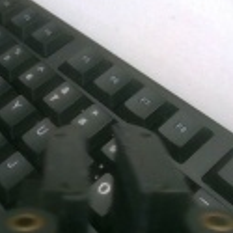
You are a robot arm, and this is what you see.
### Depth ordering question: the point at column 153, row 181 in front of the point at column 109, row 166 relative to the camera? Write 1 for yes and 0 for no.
1

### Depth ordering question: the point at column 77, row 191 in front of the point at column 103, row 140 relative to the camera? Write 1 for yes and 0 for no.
1

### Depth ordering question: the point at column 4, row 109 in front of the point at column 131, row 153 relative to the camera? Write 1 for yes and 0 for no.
0

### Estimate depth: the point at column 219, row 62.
217 mm.

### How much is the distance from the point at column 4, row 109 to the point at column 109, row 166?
55 mm.

